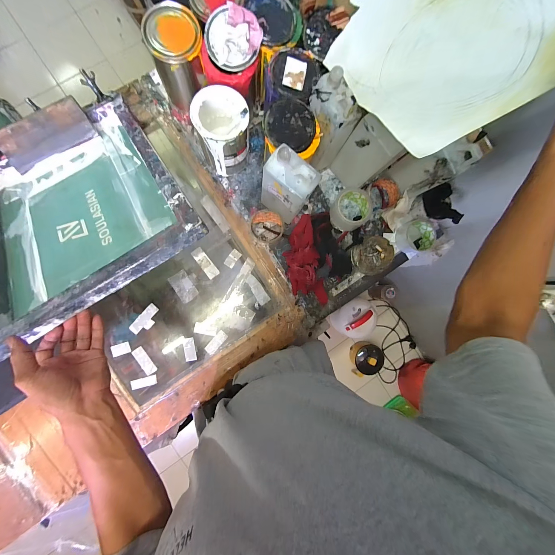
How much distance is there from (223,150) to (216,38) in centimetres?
19.4

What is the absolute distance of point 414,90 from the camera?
41.8 centimetres

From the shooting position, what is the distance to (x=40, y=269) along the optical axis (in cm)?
40.9

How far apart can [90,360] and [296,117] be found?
1.819ft

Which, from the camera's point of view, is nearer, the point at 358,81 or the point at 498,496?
the point at 498,496

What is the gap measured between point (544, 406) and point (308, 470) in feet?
0.75

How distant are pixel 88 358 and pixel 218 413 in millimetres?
216

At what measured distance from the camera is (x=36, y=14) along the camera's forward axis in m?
1.25

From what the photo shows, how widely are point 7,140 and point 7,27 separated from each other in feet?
5.11

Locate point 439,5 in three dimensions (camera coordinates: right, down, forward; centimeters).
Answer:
(27.1, -45.6, 39.8)

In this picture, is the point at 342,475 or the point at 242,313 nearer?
the point at 342,475

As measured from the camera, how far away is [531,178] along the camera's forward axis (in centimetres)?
29.8

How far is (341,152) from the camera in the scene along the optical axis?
0.54 meters

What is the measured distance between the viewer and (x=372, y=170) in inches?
19.96

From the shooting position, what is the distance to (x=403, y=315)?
1.52 m

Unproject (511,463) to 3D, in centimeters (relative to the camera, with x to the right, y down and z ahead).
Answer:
(18.2, 14.5, 18.5)

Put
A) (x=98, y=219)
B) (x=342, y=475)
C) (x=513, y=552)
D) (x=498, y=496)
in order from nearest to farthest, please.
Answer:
(x=513, y=552)
(x=498, y=496)
(x=342, y=475)
(x=98, y=219)

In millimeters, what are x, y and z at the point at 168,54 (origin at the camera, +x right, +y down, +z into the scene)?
(-208, -424, 451)

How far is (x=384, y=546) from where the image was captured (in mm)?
160

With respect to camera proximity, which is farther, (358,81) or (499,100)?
(358,81)

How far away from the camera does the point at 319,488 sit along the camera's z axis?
203 millimetres

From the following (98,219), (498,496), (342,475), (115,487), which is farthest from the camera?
(98,219)

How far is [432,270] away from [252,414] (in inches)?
52.53
